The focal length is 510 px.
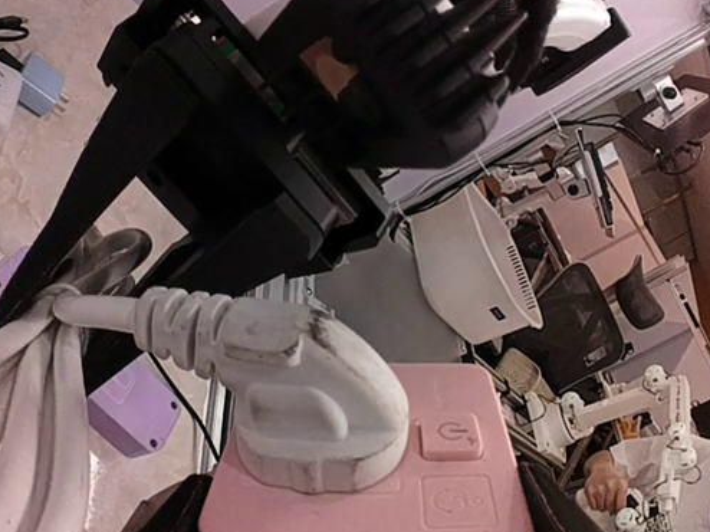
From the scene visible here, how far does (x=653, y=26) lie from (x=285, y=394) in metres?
0.884

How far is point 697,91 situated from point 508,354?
4.161 feet

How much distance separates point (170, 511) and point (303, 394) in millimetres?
32

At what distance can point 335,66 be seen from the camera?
74 mm

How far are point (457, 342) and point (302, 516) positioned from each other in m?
0.922

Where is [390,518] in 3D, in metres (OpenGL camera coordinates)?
(0.006, -0.043, -0.078)

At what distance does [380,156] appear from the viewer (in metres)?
0.090

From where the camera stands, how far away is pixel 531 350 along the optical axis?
6.270 ft

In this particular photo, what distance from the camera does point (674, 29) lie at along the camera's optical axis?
0.679m

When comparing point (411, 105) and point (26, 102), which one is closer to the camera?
point (411, 105)

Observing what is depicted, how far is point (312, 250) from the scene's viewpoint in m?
0.135

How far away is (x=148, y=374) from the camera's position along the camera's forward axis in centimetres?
33.0

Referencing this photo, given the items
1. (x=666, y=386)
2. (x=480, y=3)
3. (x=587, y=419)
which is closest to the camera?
(x=480, y=3)

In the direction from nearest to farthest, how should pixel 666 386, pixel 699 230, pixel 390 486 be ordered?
pixel 390 486 → pixel 666 386 → pixel 699 230

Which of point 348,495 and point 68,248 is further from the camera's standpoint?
point 68,248

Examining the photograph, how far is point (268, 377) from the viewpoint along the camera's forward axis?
8.4cm

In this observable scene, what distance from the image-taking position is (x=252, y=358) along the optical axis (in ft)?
0.271

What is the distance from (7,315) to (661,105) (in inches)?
37.65

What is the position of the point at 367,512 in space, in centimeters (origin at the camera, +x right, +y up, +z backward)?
(0.2, -4.2, -7.9)

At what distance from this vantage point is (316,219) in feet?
0.444

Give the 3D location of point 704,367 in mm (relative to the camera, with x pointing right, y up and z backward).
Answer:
(2613, -786, -3135)

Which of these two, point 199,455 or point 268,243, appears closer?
point 268,243

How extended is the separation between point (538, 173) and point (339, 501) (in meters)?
0.913
